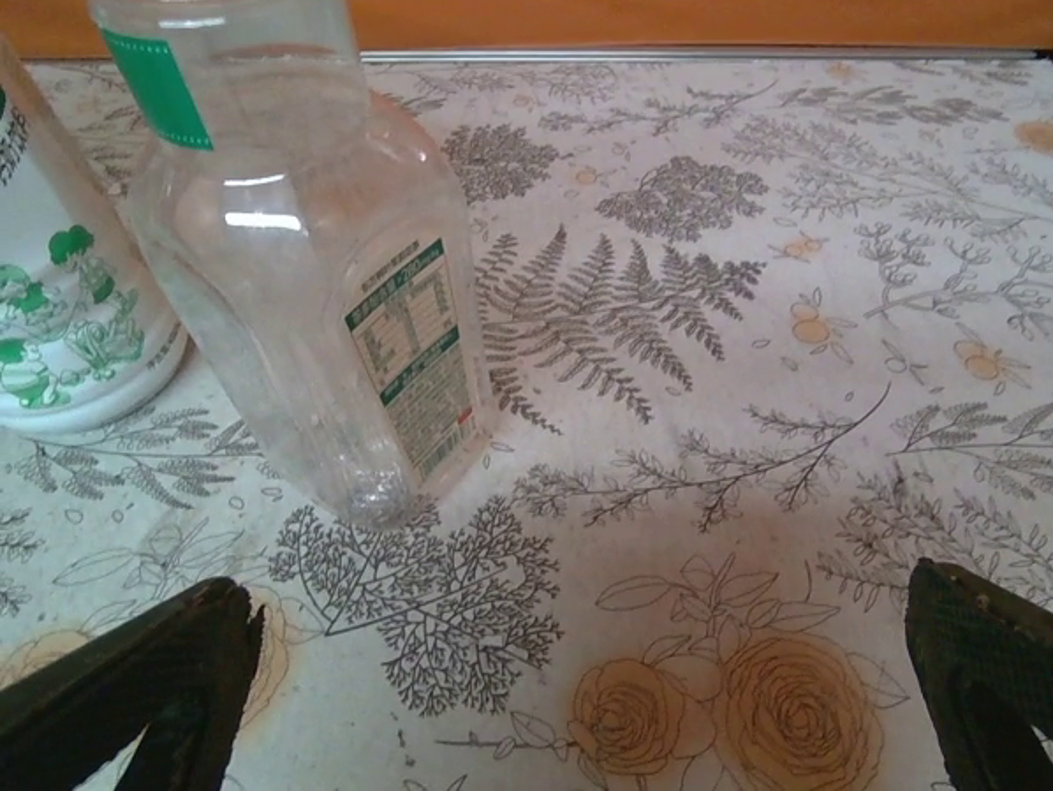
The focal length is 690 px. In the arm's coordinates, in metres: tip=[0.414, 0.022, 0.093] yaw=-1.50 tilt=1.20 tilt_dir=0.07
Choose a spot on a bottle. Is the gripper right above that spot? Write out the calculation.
Bottle: pixel (300, 210)
Where the gripper would land: (583, 754)
Gap right in the picture ≈ -0.050 m
Gap up in the picture ≈ 0.065 m
Picture right, in the arm's axes = (cos(yaw), sin(yaw)) = (cos(-1.50), sin(-1.50)) = (0.071, -0.997)
Picture up, in the arm's axes = (-sin(yaw), cos(yaw)) = (0.997, 0.071)
Move = gap right × picture right + gap up × picture up = -0.050 × (0.071, -0.997) + 0.065 × (0.997, 0.071) = (0.061, 0.054) m
New position = tip + move = (0.414, 0.022) + (0.061, 0.054) = (0.475, 0.076) m
Distance to move = √(0.061² + 0.054²) = 0.081 m
Lined up (within 0.02 m)? 0.081 ≥ 0.02, so no
